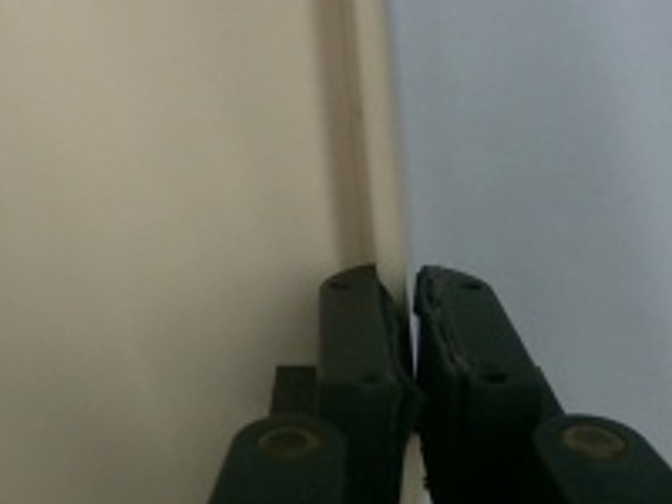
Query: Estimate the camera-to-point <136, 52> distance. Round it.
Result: Approximately 9 centimeters
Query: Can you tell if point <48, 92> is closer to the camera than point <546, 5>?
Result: Yes
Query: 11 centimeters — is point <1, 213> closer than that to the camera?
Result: Yes
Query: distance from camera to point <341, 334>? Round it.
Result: Approximately 8 centimeters
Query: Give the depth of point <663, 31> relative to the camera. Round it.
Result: Approximately 12 centimeters
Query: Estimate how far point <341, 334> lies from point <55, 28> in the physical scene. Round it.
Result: Approximately 5 centimeters
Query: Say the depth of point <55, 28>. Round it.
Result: Approximately 9 centimeters
